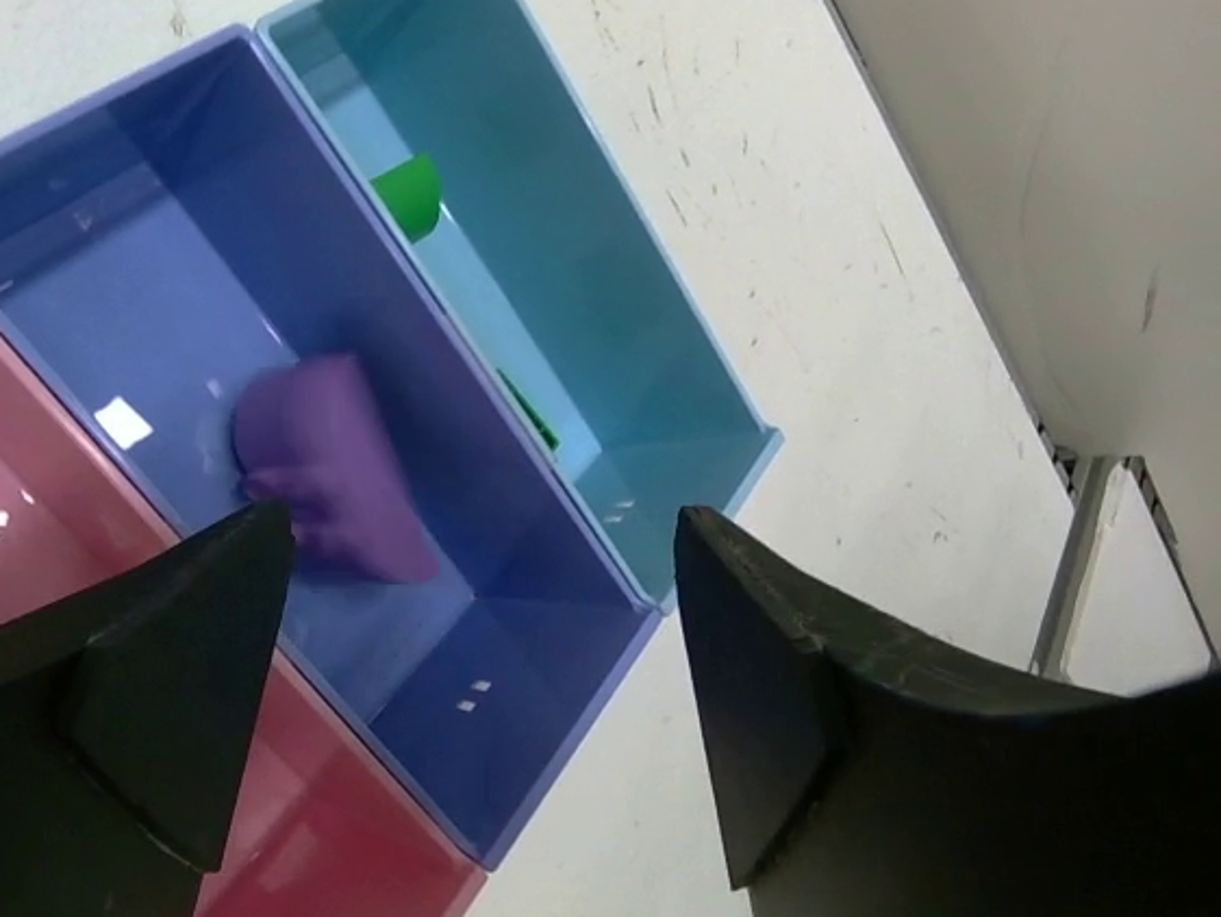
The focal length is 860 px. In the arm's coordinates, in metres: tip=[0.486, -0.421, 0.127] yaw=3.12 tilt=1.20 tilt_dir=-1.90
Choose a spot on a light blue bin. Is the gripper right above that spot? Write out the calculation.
Light blue bin: at (422, 55)
Where the gripper would land: (255, 550)
Gap right in the image: about 0.025 m
Gap up in the image: about 0.141 m
Image right, in the arm's axes = (cos(yaw), sin(yaw)) = (cos(3.12), sin(3.12)) = (-1.000, 0.022)
Image up, in the arm's axes = (-sin(yaw), cos(yaw)) = (-0.022, -1.000)
Move = gap right * image right + gap up * image up = 0.025 * (-1.000, 0.022) + 0.141 * (-0.022, -1.000) = (-0.028, -0.140) m
Target = tip + move = (0.486, -0.421) + (-0.028, -0.140) = (0.458, -0.561) m
Distance to move = sqrt((-0.028)^2 + (-0.140)^2) = 0.143 m
Lined up (within 0.02 m)? 0.143 >= 0.02, so no
